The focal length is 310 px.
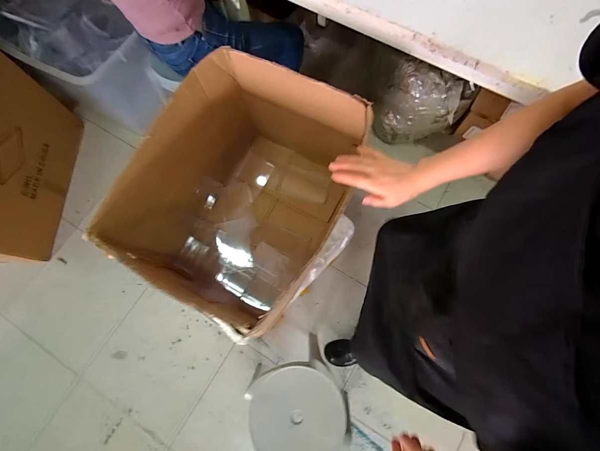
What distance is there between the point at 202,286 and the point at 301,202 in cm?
44.3

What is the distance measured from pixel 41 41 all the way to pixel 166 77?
79.9 centimetres

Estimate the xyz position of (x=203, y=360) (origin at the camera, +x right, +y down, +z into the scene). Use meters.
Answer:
(-0.406, 0.564, 1.278)

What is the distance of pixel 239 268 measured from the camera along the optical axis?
1.028 m

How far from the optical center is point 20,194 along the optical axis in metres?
1.310

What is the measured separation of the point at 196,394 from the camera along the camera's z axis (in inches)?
48.66

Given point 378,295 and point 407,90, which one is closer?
point 378,295

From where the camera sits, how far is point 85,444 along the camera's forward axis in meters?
1.211

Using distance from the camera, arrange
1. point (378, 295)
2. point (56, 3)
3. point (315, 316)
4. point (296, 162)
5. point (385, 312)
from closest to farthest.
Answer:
1. point (385, 312)
2. point (378, 295)
3. point (296, 162)
4. point (315, 316)
5. point (56, 3)

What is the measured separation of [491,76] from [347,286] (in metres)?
0.896

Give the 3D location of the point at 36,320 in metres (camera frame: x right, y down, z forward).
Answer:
(-1.149, 0.412, 1.332)

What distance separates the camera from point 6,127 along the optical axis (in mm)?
1267

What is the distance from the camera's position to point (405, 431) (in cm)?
116.9

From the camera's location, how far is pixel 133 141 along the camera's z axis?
1.715 metres

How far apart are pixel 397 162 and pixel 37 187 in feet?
5.184

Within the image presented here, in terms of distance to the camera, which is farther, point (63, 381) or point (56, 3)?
point (56, 3)

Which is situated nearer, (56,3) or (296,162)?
(296,162)

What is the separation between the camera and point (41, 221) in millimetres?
1377

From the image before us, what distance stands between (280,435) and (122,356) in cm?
87.0

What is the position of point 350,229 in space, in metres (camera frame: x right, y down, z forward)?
(0.179, 0.013, 1.090)

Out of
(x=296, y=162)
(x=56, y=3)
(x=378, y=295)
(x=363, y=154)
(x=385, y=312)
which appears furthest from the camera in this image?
(x=56, y=3)

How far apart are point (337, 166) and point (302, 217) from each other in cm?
50.3

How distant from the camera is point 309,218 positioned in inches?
41.61
